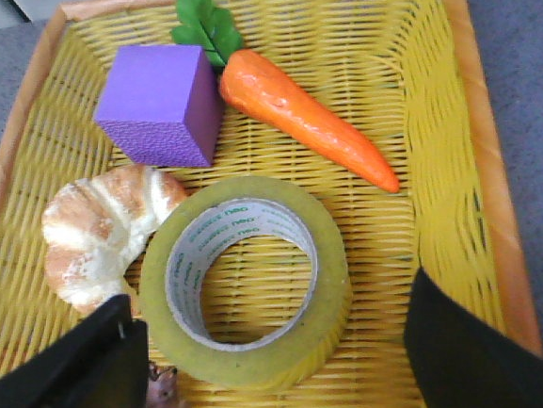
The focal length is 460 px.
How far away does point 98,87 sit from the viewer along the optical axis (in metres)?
0.348

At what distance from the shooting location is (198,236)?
0.891 feet

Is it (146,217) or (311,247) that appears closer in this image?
(311,247)

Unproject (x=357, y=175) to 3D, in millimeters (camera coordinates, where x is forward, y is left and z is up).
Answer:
(300, -55, 18)

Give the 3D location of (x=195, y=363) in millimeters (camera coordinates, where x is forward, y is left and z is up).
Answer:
(227, 37, -77)

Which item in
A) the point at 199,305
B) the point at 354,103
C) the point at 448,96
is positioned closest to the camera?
the point at 448,96

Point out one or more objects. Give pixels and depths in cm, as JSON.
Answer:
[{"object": "croissant", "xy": [98, 231], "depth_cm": 27.6}, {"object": "tape", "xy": [248, 279], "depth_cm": 29.7}, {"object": "purple block", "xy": [158, 106], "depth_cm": 28.2}, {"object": "yellow basket", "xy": [445, 199], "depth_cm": 25.6}, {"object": "toy carrot", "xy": [299, 109], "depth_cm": 29.7}]

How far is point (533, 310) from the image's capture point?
200mm

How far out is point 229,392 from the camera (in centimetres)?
26.6

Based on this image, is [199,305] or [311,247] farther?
[199,305]

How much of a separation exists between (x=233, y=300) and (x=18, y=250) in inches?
5.45

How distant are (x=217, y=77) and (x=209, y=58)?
1.7 centimetres

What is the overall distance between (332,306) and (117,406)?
0.141 m

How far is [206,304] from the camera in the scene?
0.293m

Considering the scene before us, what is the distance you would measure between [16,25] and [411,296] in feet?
1.678

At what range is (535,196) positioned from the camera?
0.293 meters

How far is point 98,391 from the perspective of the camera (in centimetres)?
9.0

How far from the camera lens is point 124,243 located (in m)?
0.292
